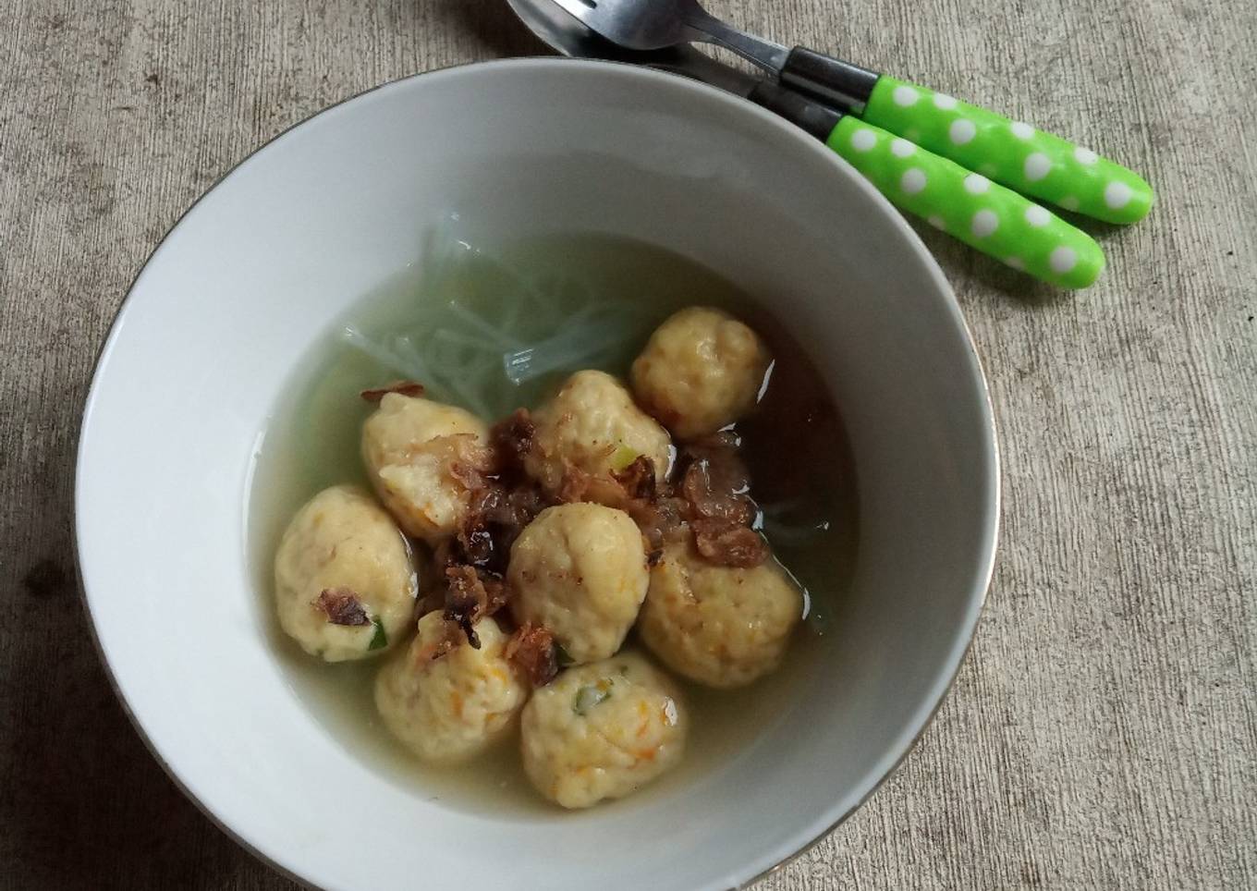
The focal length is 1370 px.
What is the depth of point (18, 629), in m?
0.296
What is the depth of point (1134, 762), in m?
0.292
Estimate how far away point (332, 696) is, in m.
0.294
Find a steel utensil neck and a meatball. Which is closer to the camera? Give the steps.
Steel utensil neck: pixel (739, 42), depth ≈ 31.9 cm
Meatball: pixel (345, 577), depth ≈ 28.4 cm
Compare the depths: 28.4 < 31.9
Closer: meatball
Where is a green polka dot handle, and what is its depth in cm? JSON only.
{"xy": [1009, 152], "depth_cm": 31.3}
